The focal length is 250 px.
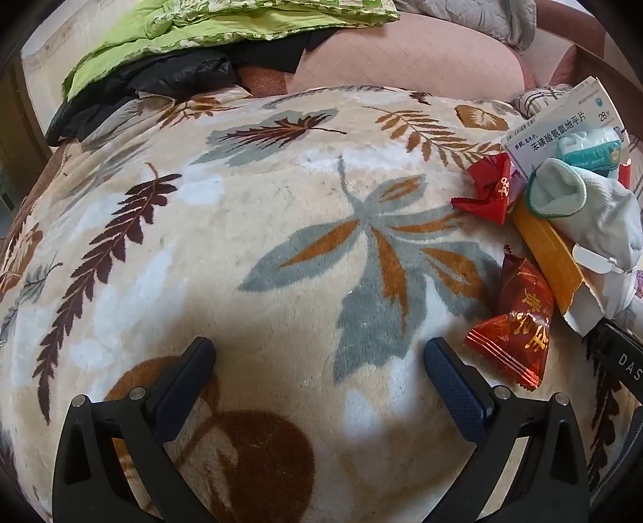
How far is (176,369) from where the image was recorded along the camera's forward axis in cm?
7.6

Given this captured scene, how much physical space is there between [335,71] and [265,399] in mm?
505

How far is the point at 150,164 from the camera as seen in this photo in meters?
0.207

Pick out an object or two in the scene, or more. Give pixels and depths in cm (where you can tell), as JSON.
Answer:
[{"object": "leaf-patterned blanket", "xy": [281, 209], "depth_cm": 15.2}, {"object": "green quilt", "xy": [201, 28]}, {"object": "red candy wrapper", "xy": [518, 322], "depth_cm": 8.1}, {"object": "crumpled red wrapper", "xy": [488, 189], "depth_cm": 13.2}, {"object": "orange box", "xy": [546, 254]}, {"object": "white sock", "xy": [583, 205]}]

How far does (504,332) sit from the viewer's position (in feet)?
0.275

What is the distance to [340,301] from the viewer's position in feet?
0.379

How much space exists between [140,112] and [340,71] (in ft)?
1.227

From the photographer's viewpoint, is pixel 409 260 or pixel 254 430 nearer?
pixel 254 430

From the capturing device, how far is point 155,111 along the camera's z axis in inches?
11.15

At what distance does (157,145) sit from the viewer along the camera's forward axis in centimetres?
24.1

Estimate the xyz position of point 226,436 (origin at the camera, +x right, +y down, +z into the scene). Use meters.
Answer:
(-0.038, 0.069, 0.078)

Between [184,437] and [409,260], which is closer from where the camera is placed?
[184,437]

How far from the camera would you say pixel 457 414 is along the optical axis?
0.069 meters

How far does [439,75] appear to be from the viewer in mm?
358

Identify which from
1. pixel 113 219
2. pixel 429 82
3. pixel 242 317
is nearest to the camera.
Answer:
pixel 242 317

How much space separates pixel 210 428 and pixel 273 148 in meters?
0.216

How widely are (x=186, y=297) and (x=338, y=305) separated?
7.9 cm

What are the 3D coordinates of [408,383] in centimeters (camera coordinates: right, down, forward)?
(3.8, 4.9, 9.2)
